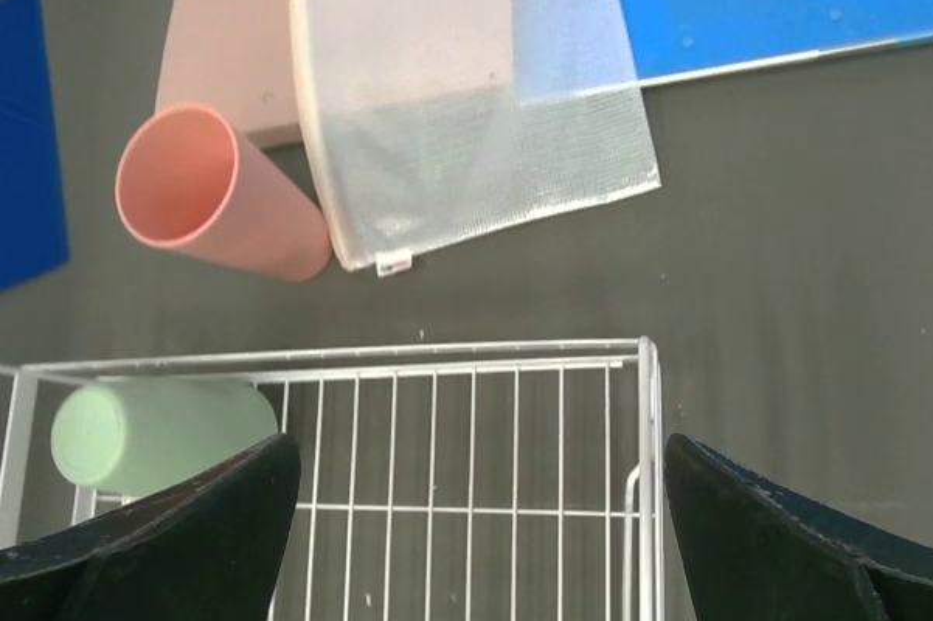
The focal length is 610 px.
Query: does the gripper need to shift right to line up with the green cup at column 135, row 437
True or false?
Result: false
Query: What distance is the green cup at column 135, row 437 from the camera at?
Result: about 12.1 inches
